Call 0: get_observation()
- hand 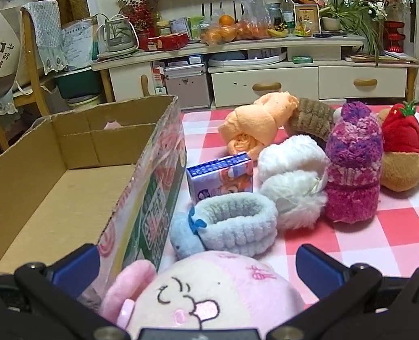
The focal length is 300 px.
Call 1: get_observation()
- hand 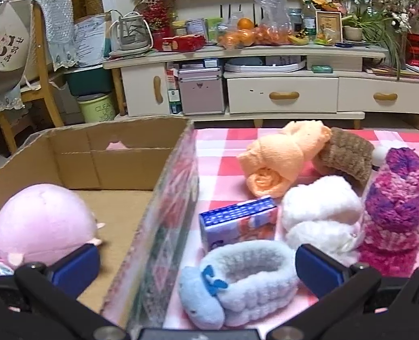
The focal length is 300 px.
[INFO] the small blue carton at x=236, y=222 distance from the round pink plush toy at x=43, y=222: 6.4 inches
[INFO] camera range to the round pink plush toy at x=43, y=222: 8.6 inches
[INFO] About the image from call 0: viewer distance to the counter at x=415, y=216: 10.4 inches
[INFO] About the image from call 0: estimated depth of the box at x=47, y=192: 15.2 inches
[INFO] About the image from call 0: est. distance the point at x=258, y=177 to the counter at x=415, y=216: 7.2 inches
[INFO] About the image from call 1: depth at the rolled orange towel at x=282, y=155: 11.9 inches
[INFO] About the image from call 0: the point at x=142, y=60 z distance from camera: 53.1 inches
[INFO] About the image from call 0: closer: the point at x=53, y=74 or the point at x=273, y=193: the point at x=273, y=193
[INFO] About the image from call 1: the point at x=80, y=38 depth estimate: 58.1 inches
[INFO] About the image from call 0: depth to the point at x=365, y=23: 48.4 inches
